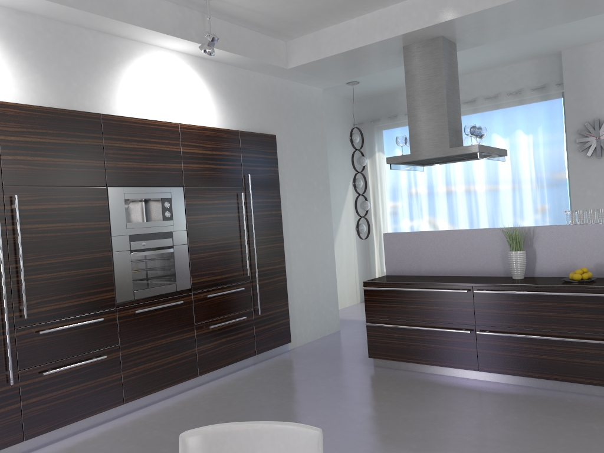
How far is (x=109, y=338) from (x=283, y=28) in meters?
3.47

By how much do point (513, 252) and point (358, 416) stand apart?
195 cm

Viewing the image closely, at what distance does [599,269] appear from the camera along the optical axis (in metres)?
4.33

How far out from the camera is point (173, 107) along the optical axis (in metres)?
4.94

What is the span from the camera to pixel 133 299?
4430mm

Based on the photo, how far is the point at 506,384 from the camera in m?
4.41

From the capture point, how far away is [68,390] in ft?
13.0

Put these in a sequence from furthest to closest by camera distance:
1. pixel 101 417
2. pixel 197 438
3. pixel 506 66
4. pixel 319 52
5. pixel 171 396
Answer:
1. pixel 506 66
2. pixel 319 52
3. pixel 171 396
4. pixel 101 417
5. pixel 197 438

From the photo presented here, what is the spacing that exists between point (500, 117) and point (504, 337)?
4.23m

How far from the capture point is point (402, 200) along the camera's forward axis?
28.4ft

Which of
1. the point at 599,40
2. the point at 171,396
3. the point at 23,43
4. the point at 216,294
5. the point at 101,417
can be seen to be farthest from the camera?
the point at 599,40

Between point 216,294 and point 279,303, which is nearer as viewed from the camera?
point 216,294

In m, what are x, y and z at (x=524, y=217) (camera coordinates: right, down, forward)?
(3.19, -0.13, 7.50)

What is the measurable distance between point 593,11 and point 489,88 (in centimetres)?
299

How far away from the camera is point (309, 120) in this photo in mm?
6644

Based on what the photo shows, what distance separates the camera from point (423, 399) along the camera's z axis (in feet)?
13.8

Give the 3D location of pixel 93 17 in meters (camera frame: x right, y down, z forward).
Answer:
(-1.63, -1.63, 4.08)

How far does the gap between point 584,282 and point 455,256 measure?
121 cm

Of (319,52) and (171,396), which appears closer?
(171,396)

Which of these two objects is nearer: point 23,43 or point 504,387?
point 23,43

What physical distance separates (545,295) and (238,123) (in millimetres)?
3423

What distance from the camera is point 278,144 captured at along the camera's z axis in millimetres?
6122

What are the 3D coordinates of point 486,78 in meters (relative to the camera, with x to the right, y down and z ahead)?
(2.73, -2.20, 7.76)
